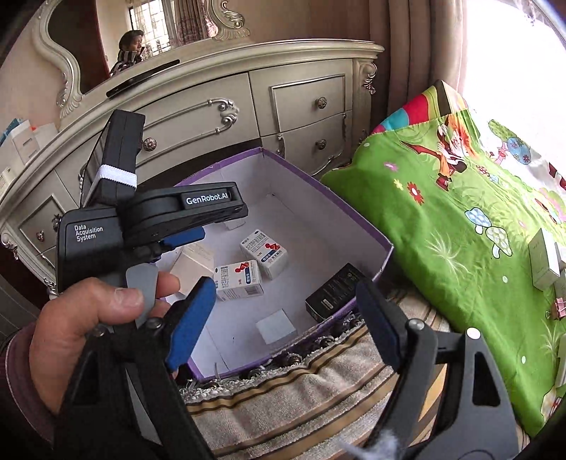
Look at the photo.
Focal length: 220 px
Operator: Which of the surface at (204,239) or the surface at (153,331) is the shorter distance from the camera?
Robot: The surface at (153,331)
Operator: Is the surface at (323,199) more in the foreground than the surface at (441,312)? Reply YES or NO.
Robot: NO
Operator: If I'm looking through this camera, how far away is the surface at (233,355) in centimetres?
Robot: 25.0 cm
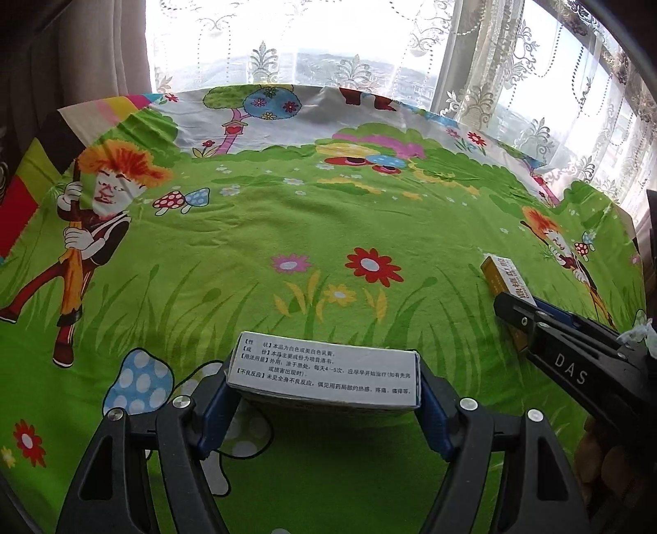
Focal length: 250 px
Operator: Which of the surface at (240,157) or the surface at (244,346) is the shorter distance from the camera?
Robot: The surface at (244,346)
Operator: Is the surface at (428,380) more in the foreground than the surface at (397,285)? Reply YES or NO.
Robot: YES
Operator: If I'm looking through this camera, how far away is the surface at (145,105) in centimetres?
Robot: 23.9 cm
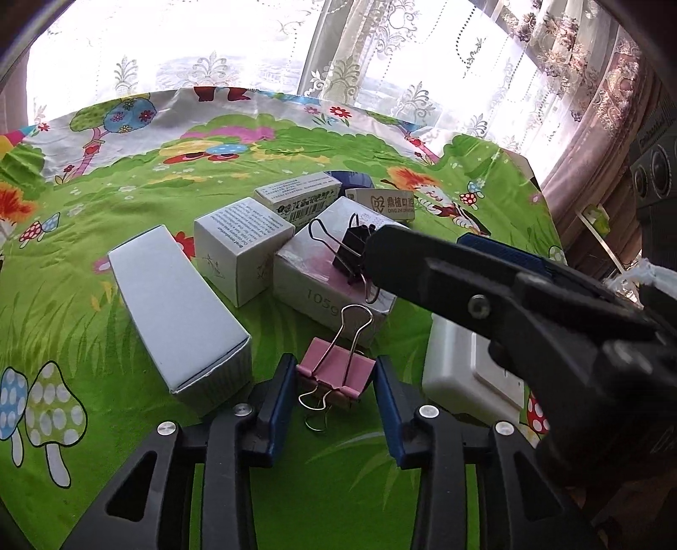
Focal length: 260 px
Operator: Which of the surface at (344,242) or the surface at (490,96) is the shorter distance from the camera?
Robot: The surface at (344,242)
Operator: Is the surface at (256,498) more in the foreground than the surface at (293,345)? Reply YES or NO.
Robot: YES
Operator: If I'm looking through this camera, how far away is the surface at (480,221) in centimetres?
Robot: 34.1 cm
